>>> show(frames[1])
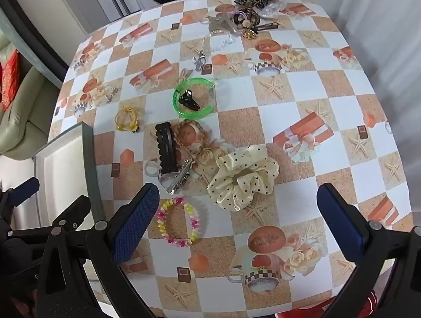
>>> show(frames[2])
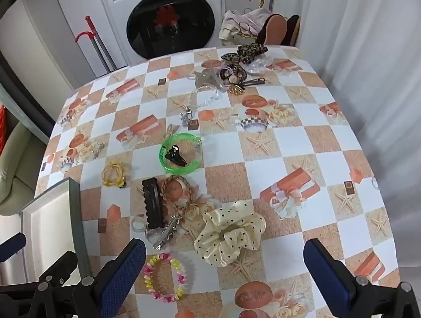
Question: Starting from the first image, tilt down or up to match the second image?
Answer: up

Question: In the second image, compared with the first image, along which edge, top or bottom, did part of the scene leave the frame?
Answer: bottom

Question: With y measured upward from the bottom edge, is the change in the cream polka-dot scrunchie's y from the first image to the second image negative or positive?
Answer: negative

